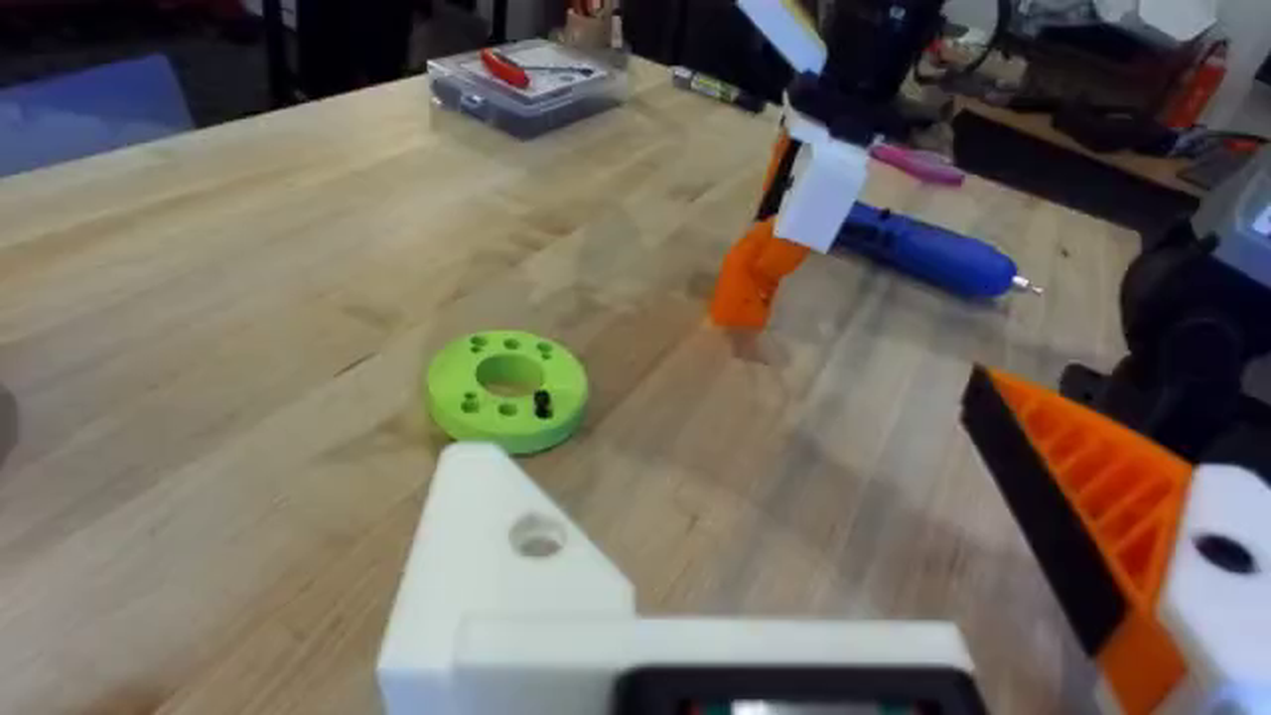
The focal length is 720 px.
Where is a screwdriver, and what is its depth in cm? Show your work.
Location: (934, 255)
Opposite edges: (933, 282), (950, 231)
Span in the image = √((950 - 933)² + (282 - 231)²) = 54 px
Actual span ≈ 4.4 cm
Depth = focal length × actual span / span in the image = 720 × 4.4 / 54 = 58.7 cm
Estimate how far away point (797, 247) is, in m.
0.47
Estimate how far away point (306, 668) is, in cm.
27.8
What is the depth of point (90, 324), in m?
0.40
